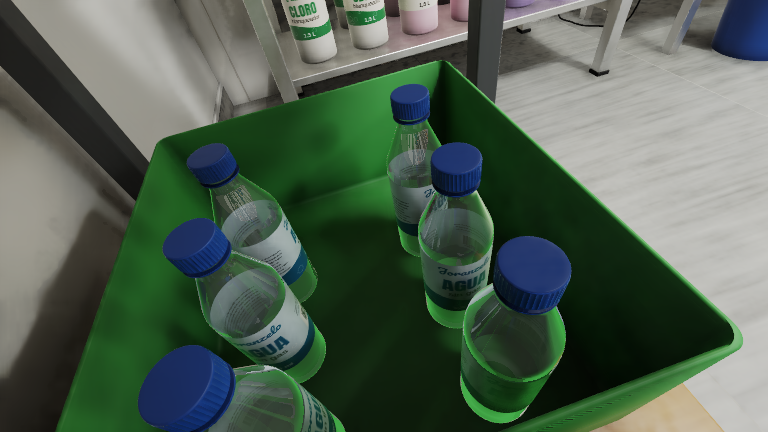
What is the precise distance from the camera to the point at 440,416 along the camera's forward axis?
29.5cm

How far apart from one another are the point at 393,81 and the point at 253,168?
0.22 m

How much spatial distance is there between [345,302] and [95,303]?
11.77 inches

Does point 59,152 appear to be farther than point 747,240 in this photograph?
No

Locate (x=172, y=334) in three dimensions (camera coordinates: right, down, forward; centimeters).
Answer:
(-19.1, 10.7, 30.1)

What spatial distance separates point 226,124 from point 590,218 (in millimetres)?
387

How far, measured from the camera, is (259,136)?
417 mm

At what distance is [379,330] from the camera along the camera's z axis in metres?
0.36

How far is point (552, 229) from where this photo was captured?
11.63 inches

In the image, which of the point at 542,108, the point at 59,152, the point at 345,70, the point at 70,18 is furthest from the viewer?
the point at 542,108

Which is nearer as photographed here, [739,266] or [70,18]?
[70,18]

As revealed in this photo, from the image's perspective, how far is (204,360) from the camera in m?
0.15

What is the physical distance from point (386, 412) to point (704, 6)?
178.1 centimetres

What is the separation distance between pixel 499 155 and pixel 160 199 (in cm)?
35.9

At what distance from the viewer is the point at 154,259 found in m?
0.31

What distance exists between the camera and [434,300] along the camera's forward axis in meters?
0.32

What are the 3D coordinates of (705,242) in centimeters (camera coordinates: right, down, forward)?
(58.7, 4.8, 60.7)

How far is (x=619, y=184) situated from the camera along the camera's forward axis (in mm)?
728

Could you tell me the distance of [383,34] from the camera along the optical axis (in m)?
0.86

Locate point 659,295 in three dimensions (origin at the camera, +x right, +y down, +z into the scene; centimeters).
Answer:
(16.9, 4.9, 20.4)

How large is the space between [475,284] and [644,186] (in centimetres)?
65.8

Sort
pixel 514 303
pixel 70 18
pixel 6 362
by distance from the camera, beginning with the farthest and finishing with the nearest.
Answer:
pixel 70 18 > pixel 6 362 > pixel 514 303

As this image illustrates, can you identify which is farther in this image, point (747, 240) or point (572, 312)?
point (747, 240)
